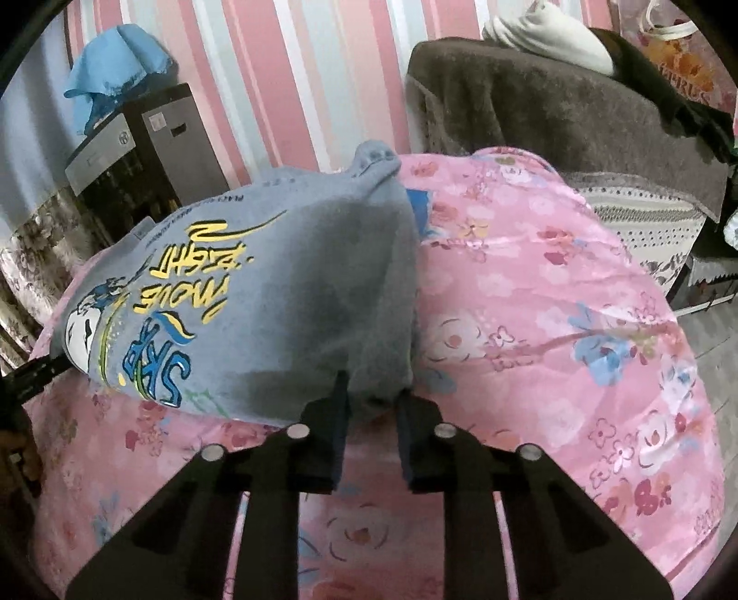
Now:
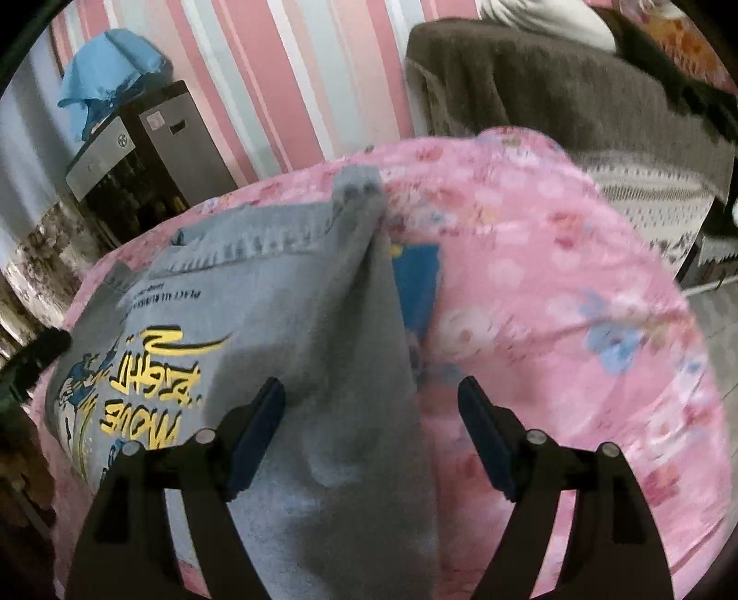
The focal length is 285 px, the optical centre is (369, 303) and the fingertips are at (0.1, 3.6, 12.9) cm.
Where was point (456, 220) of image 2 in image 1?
[448, 234]
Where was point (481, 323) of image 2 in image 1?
[470, 330]
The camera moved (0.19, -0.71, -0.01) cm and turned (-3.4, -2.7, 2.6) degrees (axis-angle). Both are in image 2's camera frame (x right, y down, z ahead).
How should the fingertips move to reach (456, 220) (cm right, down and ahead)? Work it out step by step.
In image 1: (448, 234)
Lens distortion: small
With the camera's turn undone = (448, 234) rotated by (3.4, 2.7, -2.6) degrees = (460, 211)
Shift in y = 211 − 220 = -9 px, too small to triangulate
Estimated depth ≈ 21.7 cm
Right of the camera ≈ 7.1 cm
Down from the camera ≈ -6.7 cm
Offset = (right, down, depth) − fingertips = (7.1, -6.7, 21.7) − (0.1, 3.6, 12.9) = (7.0, -10.3, 8.8) cm
Would closing now pinch that exact spot? no
